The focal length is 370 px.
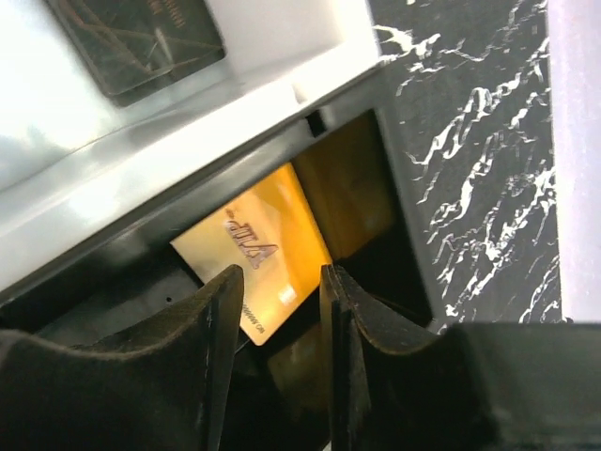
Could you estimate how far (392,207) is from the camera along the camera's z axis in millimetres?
142

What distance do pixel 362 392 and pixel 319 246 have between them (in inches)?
5.09

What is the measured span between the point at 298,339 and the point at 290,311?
0.015 meters

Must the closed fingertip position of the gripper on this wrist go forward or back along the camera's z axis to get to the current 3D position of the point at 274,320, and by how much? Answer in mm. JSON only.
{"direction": "forward", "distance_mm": 38}

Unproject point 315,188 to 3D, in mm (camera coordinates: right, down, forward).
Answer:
(7, -19, 176)

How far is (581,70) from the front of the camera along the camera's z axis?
373 millimetres

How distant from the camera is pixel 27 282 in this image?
73mm

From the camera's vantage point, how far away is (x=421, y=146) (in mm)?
264

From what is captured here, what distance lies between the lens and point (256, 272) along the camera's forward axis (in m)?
0.176

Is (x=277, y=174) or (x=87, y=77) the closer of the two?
(x=87, y=77)

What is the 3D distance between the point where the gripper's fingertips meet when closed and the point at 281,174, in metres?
0.049

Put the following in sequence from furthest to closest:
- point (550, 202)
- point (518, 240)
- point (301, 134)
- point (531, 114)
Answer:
point (550, 202)
point (518, 240)
point (531, 114)
point (301, 134)

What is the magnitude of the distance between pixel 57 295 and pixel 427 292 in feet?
0.445

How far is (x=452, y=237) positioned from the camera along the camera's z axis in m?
0.310

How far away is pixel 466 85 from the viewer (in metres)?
0.285

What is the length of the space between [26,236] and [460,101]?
0.294 m

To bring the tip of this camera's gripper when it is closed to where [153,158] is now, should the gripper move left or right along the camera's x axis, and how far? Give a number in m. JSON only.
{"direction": "left", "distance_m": 0.026}

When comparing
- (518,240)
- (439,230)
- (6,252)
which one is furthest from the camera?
(518,240)

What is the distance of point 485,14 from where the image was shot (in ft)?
0.934

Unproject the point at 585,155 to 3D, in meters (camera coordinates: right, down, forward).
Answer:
(0.321, -0.083, 0.413)

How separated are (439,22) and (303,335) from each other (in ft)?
0.750

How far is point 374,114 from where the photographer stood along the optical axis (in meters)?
0.122

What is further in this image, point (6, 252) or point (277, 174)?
point (277, 174)

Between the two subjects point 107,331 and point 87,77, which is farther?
point 107,331

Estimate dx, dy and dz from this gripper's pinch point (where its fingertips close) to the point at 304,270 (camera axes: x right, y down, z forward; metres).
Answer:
(0.010, 0.005, 0.045)

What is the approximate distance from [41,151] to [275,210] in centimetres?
9.5

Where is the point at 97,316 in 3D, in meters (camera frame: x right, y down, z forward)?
(-0.085, 0.036, 0.153)
